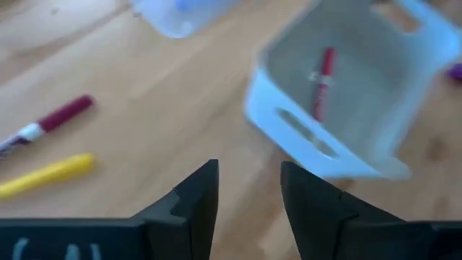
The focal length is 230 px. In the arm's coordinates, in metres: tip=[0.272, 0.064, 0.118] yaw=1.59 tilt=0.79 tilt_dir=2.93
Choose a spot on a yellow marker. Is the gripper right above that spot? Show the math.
Yellow marker: pixel (47, 174)
Where the gripper would land: (215, 202)
Offset right in the picture ≈ -0.139 m
Offset up in the picture ≈ 0.018 m
Picture right, in the arm's axes = (cos(yaw), sin(yaw)) = (cos(1.59), sin(1.59)) = (-0.019, 1.000)
Picture up, in the arm's axes = (-sin(yaw), cos(yaw)) = (-1.000, -0.019)
Move = offset right · picture right + offset up · picture up = -0.139 · (-0.019, 1.000) + 0.018 · (-1.000, -0.019) = (-0.015, -0.139) m
Goal = tip + move = (0.272, 0.064) + (-0.015, -0.139) = (0.257, -0.075) m
Length of the move = √((-0.015)² + (-0.139)²) = 0.140 m
Lined up (within 0.02 m)? 0.140 ≥ 0.02, so no
